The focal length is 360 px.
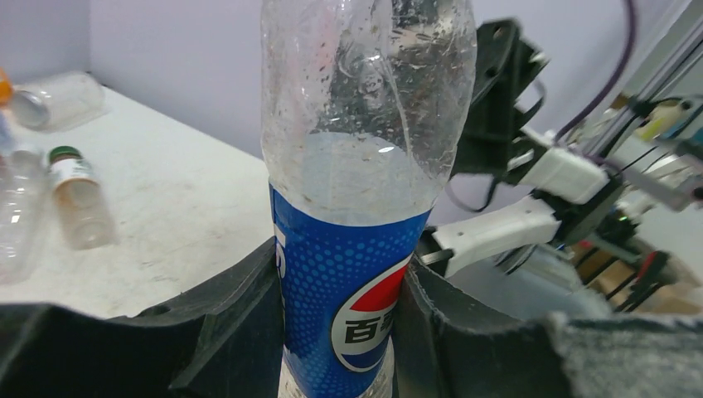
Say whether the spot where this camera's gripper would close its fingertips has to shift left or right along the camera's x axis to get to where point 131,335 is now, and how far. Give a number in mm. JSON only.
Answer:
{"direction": "left", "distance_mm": 22}

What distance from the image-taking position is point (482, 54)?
226 mm

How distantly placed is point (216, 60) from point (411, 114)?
771 mm

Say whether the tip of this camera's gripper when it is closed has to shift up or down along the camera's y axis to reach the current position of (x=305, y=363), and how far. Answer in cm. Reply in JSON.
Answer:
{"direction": "down", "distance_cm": 3.8}

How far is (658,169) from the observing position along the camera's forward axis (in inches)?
25.19

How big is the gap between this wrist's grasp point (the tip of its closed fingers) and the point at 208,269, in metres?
0.40

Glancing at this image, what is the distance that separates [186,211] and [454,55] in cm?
57.1

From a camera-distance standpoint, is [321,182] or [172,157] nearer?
[321,182]

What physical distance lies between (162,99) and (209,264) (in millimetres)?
491

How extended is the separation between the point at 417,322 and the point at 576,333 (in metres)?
0.05

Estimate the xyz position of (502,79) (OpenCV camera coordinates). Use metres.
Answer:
(0.098, -0.080, 0.228)

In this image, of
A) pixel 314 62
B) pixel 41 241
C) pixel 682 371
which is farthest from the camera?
pixel 41 241

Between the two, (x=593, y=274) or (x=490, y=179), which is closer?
(x=490, y=179)

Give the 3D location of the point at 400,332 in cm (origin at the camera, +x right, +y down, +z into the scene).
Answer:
(1.5, 3.7, 10.3)

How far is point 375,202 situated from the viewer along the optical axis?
84mm

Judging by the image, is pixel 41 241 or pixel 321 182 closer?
pixel 321 182

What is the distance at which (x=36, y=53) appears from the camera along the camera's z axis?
67.4 cm

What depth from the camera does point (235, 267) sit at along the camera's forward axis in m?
0.10

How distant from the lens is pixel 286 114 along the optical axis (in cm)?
8.0

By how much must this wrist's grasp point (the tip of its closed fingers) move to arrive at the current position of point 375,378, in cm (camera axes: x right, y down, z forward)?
(1.5, 5.2, -1.0)

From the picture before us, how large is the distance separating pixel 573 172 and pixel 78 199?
0.62 metres

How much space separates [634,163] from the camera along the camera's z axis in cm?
64.8

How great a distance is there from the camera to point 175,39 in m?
0.73

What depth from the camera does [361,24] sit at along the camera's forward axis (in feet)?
0.23

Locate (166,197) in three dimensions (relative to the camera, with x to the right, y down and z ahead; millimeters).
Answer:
(-295, -9, 574)

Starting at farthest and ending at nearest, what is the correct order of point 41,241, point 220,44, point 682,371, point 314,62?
point 220,44 > point 41,241 > point 314,62 > point 682,371

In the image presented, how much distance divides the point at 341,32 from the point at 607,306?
1.05 metres
